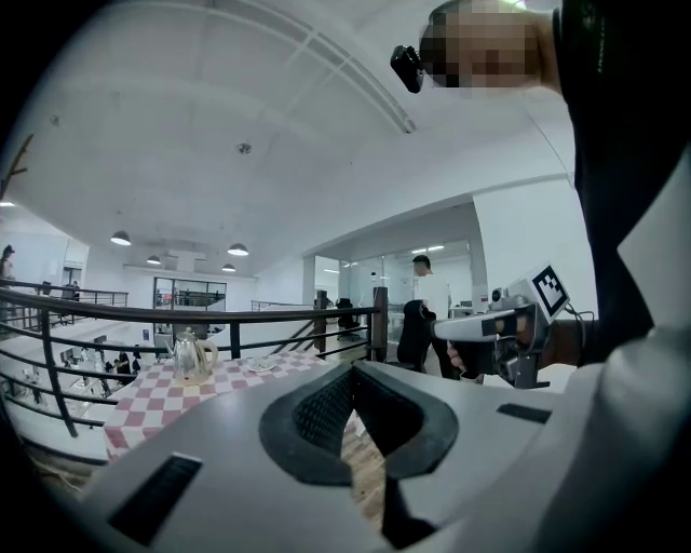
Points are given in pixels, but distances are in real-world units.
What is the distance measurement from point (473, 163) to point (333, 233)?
2.285 meters

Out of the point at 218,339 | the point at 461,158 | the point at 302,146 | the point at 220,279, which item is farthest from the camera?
the point at 220,279

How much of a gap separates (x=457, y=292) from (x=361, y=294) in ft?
8.876

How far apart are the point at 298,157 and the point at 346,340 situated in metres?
4.515

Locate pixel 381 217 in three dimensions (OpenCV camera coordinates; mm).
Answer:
(472, -826, 2124)

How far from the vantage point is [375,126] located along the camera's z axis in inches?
76.03

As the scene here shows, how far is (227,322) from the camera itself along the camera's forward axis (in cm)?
91.5

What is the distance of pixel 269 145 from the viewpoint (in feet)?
7.237

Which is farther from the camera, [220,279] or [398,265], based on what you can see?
[220,279]

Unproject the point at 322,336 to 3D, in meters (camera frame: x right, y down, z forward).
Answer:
(-0.230, 0.544, 1.459)

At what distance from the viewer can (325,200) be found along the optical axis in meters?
3.047

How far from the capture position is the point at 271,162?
2.594 m

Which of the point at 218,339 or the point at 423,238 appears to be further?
the point at 423,238

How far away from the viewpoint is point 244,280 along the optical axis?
6966mm

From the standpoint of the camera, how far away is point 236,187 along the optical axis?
307.8cm

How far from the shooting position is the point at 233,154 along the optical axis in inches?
88.67

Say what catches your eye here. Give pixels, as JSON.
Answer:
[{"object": "kettle", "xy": [192, 356]}]

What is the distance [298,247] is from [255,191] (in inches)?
68.35
